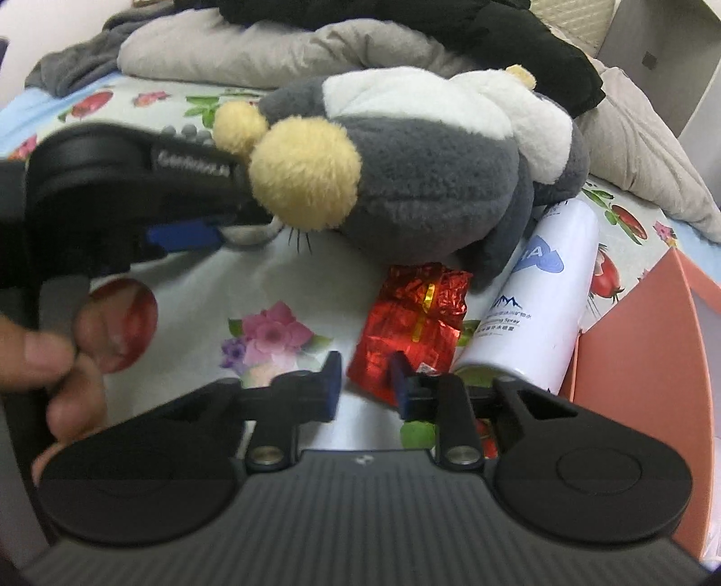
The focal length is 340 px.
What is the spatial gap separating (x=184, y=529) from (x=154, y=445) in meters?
0.024

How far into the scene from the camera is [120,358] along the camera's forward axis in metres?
0.154

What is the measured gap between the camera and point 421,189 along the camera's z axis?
0.454 ft

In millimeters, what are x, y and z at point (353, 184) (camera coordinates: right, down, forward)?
(-5, -36, 125)

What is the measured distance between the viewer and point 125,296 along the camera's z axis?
0.578 ft

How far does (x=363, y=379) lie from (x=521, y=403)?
102 millimetres

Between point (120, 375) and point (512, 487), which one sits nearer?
point (512, 487)

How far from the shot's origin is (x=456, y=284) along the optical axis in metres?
0.205

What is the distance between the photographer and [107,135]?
66 millimetres

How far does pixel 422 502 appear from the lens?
0.146ft

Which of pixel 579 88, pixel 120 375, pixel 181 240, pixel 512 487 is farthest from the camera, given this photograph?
pixel 579 88

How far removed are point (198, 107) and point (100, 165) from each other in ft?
1.026

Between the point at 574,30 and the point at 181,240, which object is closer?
the point at 181,240

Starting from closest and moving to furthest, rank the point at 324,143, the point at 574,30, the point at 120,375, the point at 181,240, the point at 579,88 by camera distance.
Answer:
1. the point at 324,143
2. the point at 120,375
3. the point at 181,240
4. the point at 579,88
5. the point at 574,30

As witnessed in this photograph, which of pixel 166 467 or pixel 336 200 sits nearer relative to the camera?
pixel 166 467

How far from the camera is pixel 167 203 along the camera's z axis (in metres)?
0.096

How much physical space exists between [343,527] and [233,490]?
20 mm

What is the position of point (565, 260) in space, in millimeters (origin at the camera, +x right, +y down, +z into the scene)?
(129, -12, 190)

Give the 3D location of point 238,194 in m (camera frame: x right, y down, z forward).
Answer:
(-0.051, -0.033, 0.123)

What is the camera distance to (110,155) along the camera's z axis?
67 mm

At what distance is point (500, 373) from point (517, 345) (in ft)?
0.052

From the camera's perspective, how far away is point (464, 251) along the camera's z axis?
0.213 metres

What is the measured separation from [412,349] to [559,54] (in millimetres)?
359
